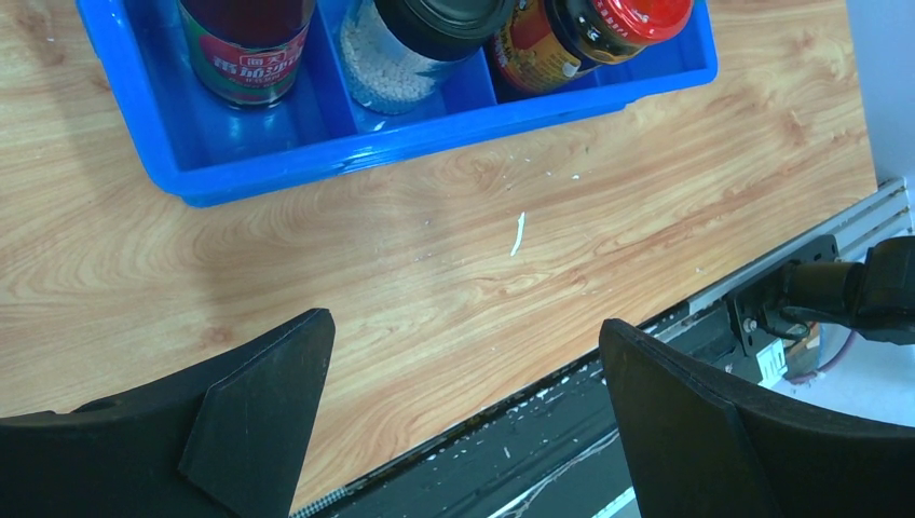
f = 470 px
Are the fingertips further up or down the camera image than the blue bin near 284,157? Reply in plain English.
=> The fingertips are further down in the camera image.
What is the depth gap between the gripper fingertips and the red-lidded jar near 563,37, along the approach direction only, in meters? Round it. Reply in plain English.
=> The remaining forward travel before the fingers are even with the red-lidded jar near 563,37 is 0.15 m.
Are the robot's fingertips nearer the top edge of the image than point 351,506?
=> Yes.
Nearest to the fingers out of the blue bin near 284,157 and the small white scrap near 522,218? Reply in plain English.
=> Between the blue bin and the small white scrap near 522,218, my fingertips are closest to the blue bin.
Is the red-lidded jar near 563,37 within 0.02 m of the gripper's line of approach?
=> no
